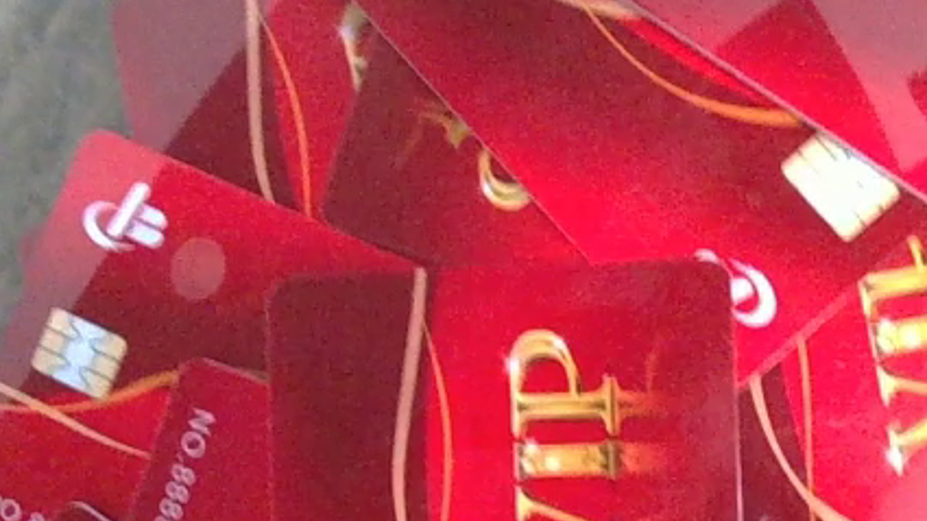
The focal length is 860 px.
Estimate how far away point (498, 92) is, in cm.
10.0
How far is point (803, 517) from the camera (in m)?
0.097
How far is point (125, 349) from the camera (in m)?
0.106
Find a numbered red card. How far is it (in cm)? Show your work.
Location: (158, 264)
Edge pixels: (104, 513), (246, 194)
Size in the image = √((246 − 104)² + (513 − 194)²) = 349 px
True size ≈ 4.3 cm
Depth = focal length × true size / size in the image = 860 × 4.3 / 349 = 10.6 cm
